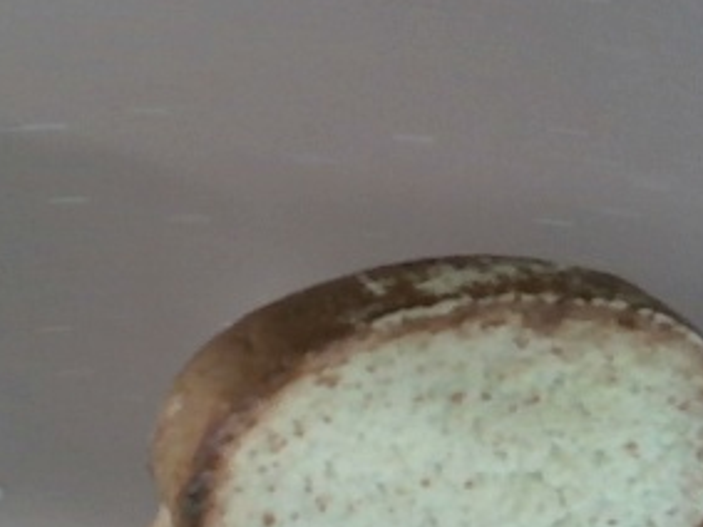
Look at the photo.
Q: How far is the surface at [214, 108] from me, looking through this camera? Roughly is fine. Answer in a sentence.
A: In camera coordinates, the surface at [214, 108] has a depth of 33 centimeters.
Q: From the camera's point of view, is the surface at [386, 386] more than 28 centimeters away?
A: No.
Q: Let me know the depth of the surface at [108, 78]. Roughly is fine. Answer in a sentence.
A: The distance from the camera to the surface at [108, 78] is 33 centimeters.
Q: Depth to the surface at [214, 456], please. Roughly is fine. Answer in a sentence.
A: Measured from the camera, the surface at [214, 456] is 13 centimeters away.
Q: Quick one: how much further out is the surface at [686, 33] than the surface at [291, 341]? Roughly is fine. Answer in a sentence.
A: Compared with the surface at [291, 341], the surface at [686, 33] is farther from the lens by 19 centimeters.
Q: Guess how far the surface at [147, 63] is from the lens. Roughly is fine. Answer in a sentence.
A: Seen from the camera, the surface at [147, 63] lies at a depth of 33 centimeters.
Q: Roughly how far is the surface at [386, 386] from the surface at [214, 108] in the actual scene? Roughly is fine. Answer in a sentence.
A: Measured in 3D, the distance from the surface at [386, 386] to the surface at [214, 108] is 21 centimeters.
